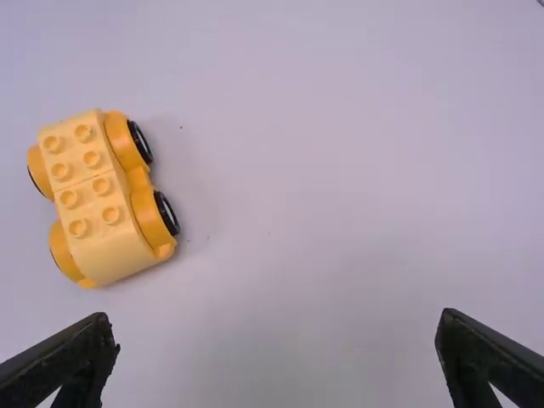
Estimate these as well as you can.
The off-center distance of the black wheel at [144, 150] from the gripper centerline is 0.08 meters to the left.
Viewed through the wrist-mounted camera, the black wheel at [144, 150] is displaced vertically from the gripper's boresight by 0.02 meters up.
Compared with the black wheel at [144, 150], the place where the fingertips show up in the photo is lower.
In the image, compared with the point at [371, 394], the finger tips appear higher.
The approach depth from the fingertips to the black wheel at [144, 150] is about 0.12 meters.
